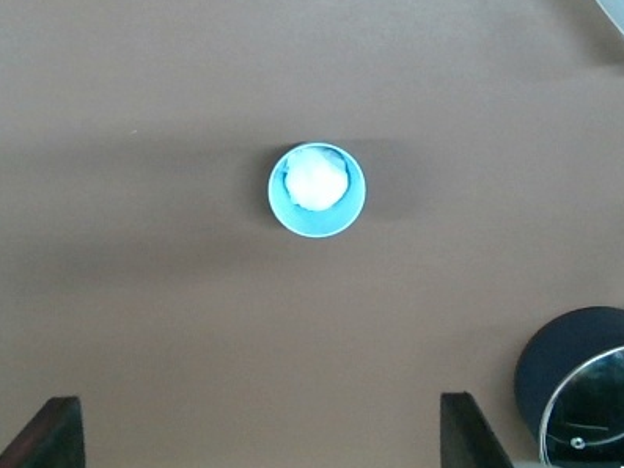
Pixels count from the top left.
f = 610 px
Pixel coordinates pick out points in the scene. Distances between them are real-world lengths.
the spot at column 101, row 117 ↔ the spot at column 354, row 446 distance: 40.7 cm
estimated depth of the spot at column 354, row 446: 63.5 cm
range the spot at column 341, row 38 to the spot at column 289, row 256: 20.5 cm
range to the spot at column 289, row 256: 57.6 cm
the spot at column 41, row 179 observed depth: 55.2 cm
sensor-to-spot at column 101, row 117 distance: 53.5 cm
